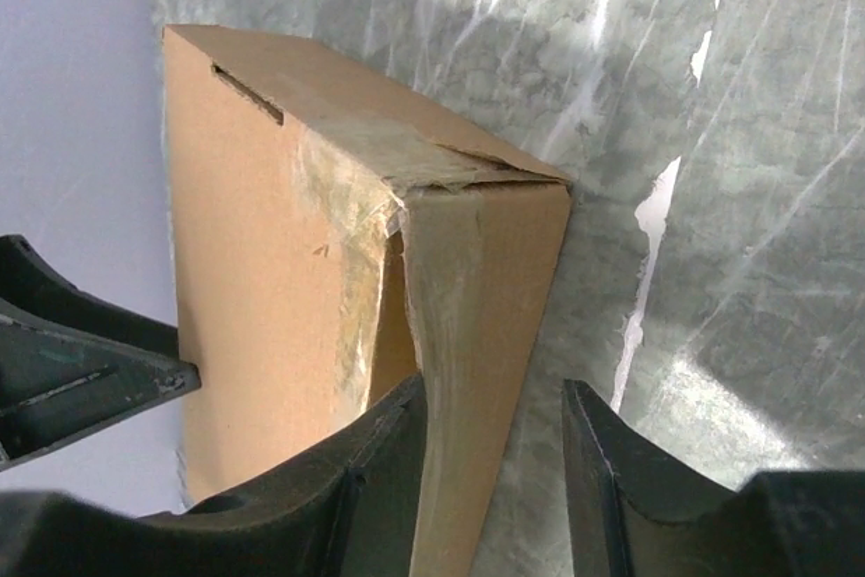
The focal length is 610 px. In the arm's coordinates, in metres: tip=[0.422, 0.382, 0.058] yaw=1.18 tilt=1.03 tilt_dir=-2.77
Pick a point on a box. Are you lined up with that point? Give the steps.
Box: pixel (369, 221)
Where the gripper would land if it went straight down: (616, 359)
Error right in the picture ≈ -0.028 m
Error up in the picture ≈ 0.041 m
Picture right, in the arm's axes = (cos(yaw), sin(yaw)) = (cos(1.18), sin(1.18)) = (0.381, 0.925)
Picture up, in the arm's axes = (-sin(yaw), cos(yaw)) = (-0.925, 0.381)
Move = error right × picture right + error up × picture up = -0.028 × (0.381, 0.925) + 0.041 × (-0.925, 0.381) = (-0.049, -0.010) m
Target = tip + move = (0.422, 0.382) + (-0.049, -0.010) = (0.373, 0.372) m
Length of the move = √((-0.049)² + (-0.010)²) = 0.050 m
Lined up (within 0.02 m)? 0.050 ≥ 0.02, so no
